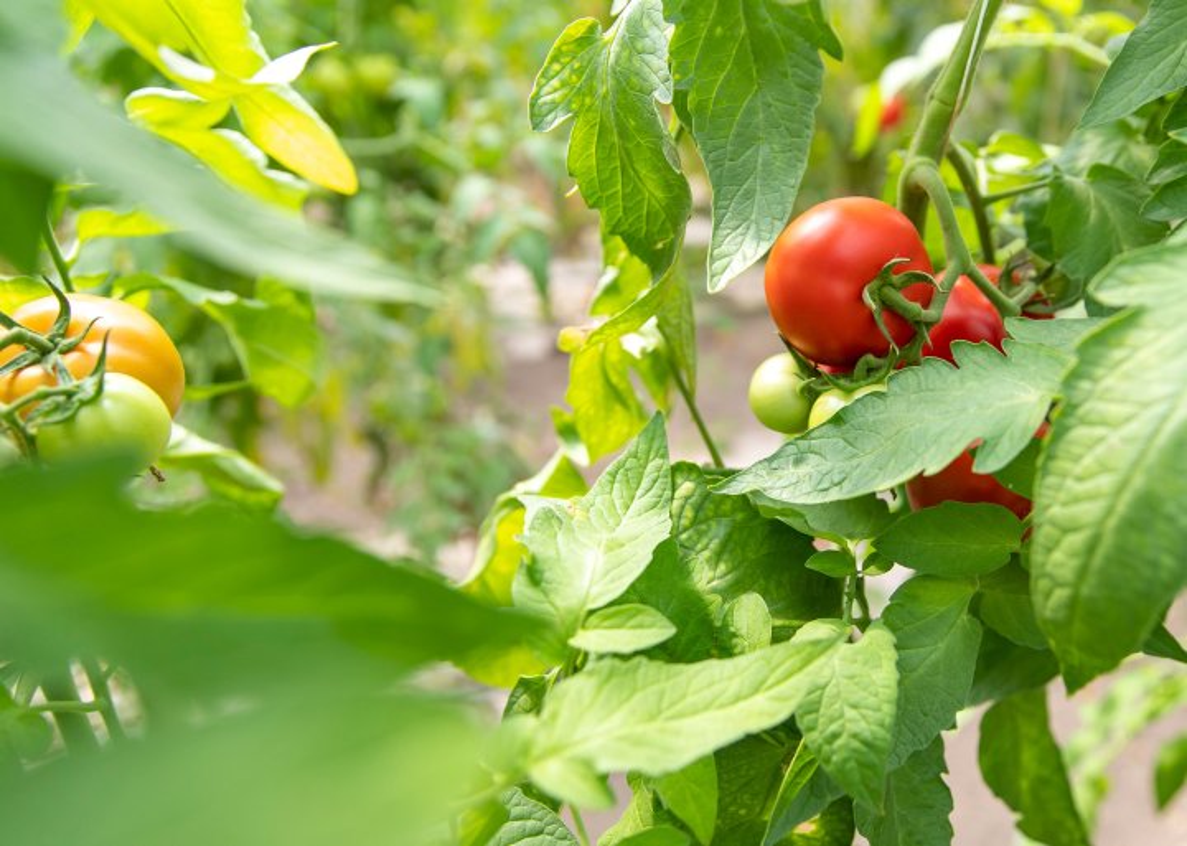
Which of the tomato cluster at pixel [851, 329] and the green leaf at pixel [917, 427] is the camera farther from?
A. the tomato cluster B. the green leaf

A

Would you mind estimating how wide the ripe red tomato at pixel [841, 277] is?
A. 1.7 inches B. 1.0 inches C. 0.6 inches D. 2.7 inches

D

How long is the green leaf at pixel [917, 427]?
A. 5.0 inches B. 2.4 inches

A

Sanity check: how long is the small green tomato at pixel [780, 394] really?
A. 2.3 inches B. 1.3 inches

B

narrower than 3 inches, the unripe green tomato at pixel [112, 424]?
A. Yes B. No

A

